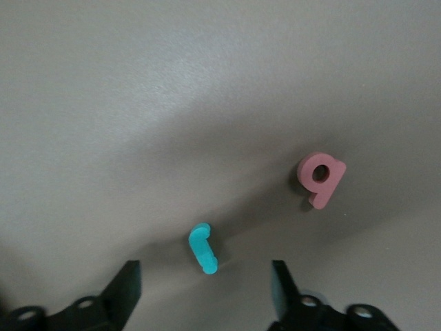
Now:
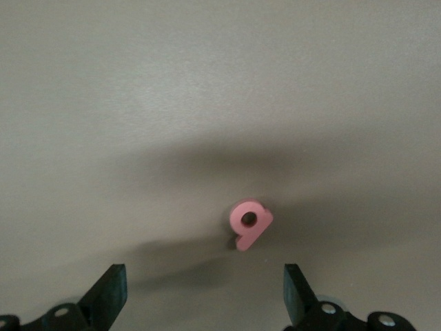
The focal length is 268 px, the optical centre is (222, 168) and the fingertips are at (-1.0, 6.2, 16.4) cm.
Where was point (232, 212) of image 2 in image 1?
[301, 169]
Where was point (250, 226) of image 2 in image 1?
[323, 180]
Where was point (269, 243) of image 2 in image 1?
[346, 194]
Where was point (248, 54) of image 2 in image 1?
out of view
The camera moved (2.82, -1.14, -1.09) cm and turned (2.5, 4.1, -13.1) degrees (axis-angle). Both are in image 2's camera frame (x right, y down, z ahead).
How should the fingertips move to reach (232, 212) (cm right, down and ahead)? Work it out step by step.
In image 1: (301, 169)
Lens distortion: small
Without the rotation = (301, 169) rotated by (-2.5, -4.1, 13.1) degrees = (277, 196)
Parallax in x = 277 - 232 = 45 px
Pixels from centre = 277 - 222 = 55 px
Depth = (focal length · move right - pixels from centre · move ahead) / parallax = (268 · 2.82 - 55 · (-1.09)) / 45 = (755.76 - (-59.95)) / 45 = 815.71 / 45 = 18.1 cm
Right of the camera = (x - centre x) · depth / focal length = (232 - 222) · 18.1 / 268 = 0.7 cm
Down from the camera = (y - centre y) · depth / focal length = (212 - 168) · 18.1 / 268 = 3.0 cm
Offset = (right, down, depth) - fingertips = (0.7, 3.0, 18.1) - (-1.0, 6.2, 16.4) = (1.7, -3.2, 1.7) cm
Is that point where the fingertips would close? no
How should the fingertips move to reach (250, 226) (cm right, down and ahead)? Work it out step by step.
In image 1: (323, 180)
Lens distortion: small
Without the rotation = (323, 180) rotated by (-2.5, -4.1, 13.1) degrees = (296, 211)
Parallax in x = 296 - 250 = 46 px
Pixels from centre = 296 - 222 = 74 px
Depth = (focal length · move right - pixels from centre · move ahead) / parallax = (268 · 2.82 - 74 · (-1.09)) / 46 = (755.76 - (-80.66)) / 46 = 836.42 / 46 = 18.2 cm
Right of the camera = (x - centre x) · depth / focal length = (250 - 222) · 18.2 / 268 = 1.9 cm
Down from the camera = (y - centre y) · depth / focal length = (226 - 168) · 18.2 / 268 = 3.9 cm
Offset = (right, down, depth) - fingertips = (1.9, 3.9, 18.2) - (-1.0, 6.2, 16.4) = (2.9, -2.3, 1.8) cm
Is that point where the fingertips would close? no
